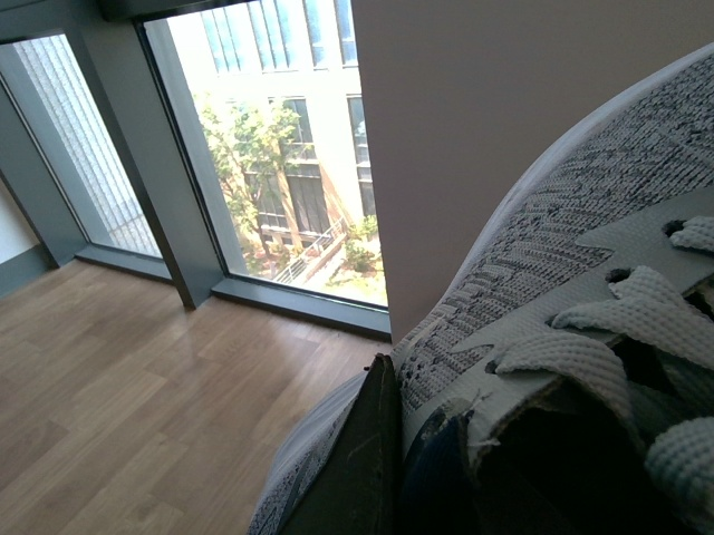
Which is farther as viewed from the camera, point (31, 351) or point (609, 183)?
point (31, 351)

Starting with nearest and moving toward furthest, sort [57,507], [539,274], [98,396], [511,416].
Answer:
[511,416], [539,274], [57,507], [98,396]

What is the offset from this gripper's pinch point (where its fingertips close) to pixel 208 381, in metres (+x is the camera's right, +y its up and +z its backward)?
(-0.416, -0.277, -1.117)

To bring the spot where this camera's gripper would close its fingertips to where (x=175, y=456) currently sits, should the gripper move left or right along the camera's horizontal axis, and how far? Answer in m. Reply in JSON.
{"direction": "left", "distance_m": 0.422}

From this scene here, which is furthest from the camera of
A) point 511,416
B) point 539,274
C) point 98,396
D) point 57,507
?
point 98,396

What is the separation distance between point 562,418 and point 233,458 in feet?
3.39

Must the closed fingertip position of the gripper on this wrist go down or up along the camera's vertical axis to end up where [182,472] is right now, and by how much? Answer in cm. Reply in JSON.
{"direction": "down", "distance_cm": 41.8}

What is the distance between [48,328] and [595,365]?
6.171 ft

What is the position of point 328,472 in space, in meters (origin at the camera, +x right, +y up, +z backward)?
(-0.004, -0.030, -0.066)

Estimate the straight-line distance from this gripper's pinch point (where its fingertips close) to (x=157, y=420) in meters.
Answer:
1.18

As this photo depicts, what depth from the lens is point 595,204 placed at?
9.6 cm

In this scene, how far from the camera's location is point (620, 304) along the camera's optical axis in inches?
2.86

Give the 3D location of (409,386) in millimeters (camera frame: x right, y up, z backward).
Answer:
(10, -22, -85)

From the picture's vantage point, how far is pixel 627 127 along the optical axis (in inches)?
4.27

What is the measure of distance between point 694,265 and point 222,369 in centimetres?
128.6

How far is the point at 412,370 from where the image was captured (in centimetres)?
9.1

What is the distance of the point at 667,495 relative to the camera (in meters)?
0.07

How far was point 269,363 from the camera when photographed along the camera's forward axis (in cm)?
125.2

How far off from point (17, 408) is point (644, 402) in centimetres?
155.0

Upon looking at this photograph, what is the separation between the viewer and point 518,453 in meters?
0.09

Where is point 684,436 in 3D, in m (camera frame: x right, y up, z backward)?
(0.049, -0.025, -0.066)

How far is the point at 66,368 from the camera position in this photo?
4.426ft

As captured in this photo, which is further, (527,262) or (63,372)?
(63,372)

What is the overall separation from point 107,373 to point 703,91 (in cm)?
148.3

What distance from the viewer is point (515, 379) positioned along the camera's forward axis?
0.07 metres

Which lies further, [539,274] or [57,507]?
[57,507]

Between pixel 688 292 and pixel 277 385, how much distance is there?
1.17m
